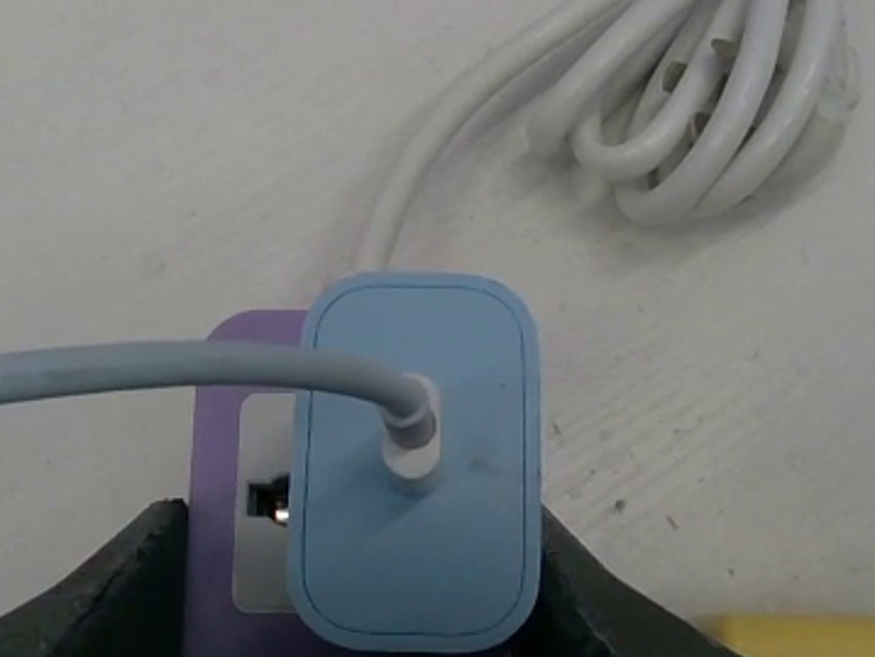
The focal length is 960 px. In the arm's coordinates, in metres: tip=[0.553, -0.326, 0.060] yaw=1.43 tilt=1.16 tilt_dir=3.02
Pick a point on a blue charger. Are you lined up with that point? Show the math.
Blue charger: at (399, 570)
Where the gripper would land if lowered straight down: (354, 516)
Error right in the picture: about 0.009 m
Error up in the picture: about -0.013 m
Picture right, in the arm's axes = (cos(yaw), sin(yaw)) = (cos(1.43), sin(1.43)) = (0.140, 0.990)
Picture up, in the arm's axes = (-sin(yaw), cos(yaw)) = (-0.990, 0.140)
Move = error right * picture right + error up * picture up = 0.009 * (0.140, 0.990) + (-0.013) * (-0.990, 0.140) = (0.014, 0.007) m
New position = tip + move = (0.553, -0.326) + (0.014, 0.007) = (0.567, -0.319) m
Length of the move = sqrt(0.014^2 + 0.007^2) = 0.016 m
Lined up (within 0.02 m)? 0.016 < 0.02, so yes
